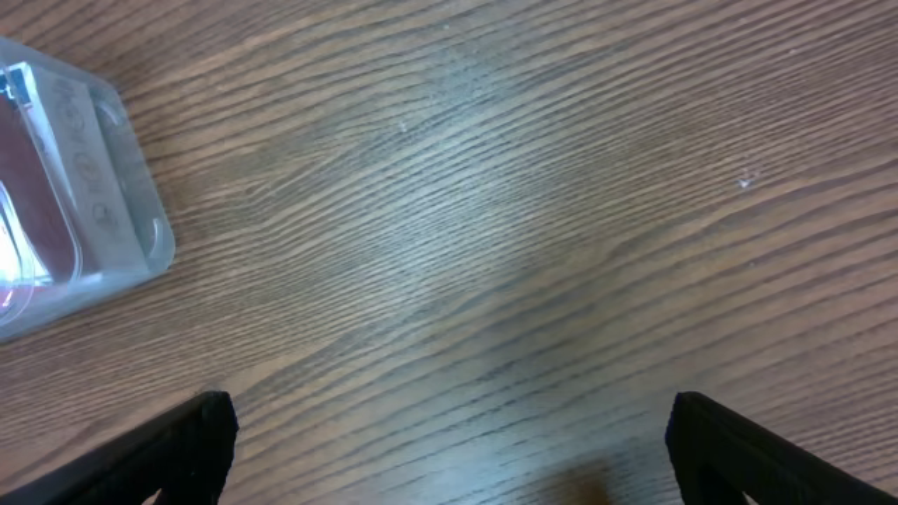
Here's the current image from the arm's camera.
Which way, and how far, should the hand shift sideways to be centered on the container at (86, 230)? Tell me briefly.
I'd say 157 mm left.
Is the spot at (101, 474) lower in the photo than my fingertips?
Yes.
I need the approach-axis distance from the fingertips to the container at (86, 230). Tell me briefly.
Close to 109 mm.
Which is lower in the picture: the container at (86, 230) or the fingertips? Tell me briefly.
The fingertips are lower in the picture.
